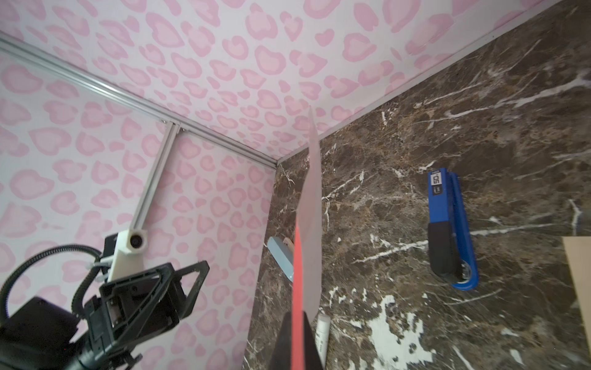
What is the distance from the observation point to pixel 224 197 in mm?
787

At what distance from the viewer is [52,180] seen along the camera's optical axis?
0.54m

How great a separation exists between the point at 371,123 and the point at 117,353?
55.5 centimetres

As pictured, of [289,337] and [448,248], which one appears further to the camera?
[448,248]

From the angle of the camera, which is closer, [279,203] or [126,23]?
[126,23]

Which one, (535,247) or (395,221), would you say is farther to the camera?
(395,221)

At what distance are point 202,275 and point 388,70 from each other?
1.659ft

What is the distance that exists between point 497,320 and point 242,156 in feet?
2.64

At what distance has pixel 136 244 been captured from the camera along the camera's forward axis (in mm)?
298

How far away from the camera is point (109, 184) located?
23.76 inches

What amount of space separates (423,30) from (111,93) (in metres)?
0.82

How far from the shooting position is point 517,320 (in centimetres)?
22.4

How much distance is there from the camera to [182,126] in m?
0.72

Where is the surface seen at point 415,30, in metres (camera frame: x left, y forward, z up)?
(-0.215, 0.367, 0.257)

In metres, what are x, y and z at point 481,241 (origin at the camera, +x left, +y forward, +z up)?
(-0.243, 0.267, -0.068)

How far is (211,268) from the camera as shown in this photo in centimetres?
71.7

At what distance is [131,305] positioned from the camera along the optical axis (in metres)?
0.24

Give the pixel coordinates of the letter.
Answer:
(311,208)
